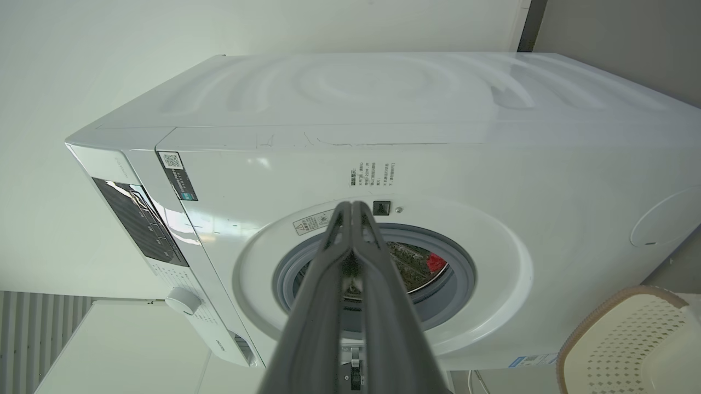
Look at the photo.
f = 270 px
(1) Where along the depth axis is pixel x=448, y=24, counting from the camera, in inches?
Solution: 28.3in.
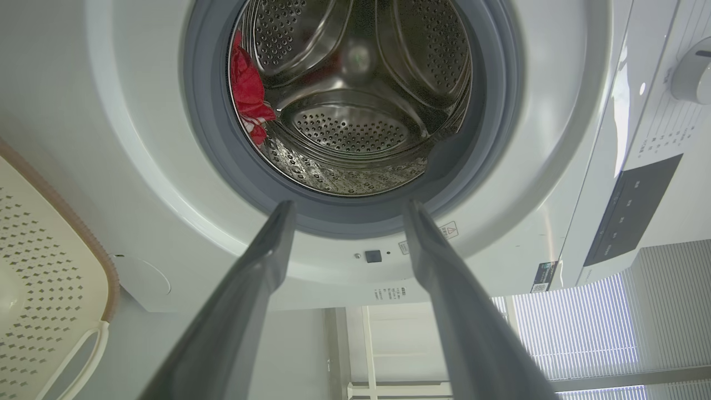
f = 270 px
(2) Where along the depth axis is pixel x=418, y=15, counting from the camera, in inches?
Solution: 22.7in.
